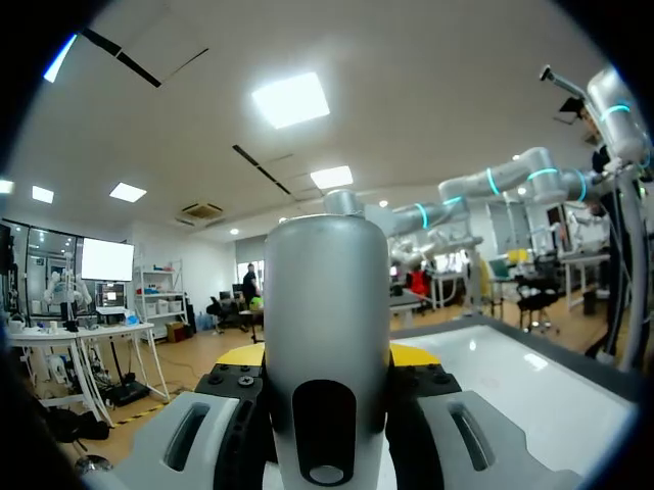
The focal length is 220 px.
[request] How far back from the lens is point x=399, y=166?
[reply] 3.21 meters
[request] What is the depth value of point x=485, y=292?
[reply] 3.12 meters
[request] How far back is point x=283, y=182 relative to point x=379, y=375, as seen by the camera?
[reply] 3.27 meters
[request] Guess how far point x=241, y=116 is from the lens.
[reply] 1.72 meters
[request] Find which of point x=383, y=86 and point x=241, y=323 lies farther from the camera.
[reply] point x=241, y=323
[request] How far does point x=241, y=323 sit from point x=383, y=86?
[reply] 5.54 meters
